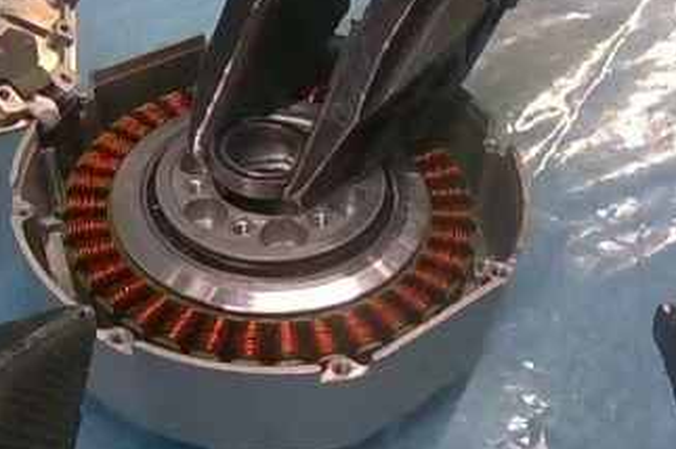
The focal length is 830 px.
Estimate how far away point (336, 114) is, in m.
0.14
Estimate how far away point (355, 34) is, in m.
0.15
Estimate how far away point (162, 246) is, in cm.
14.4
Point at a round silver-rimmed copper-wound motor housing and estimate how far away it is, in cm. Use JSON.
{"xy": [265, 328], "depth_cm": 13.6}
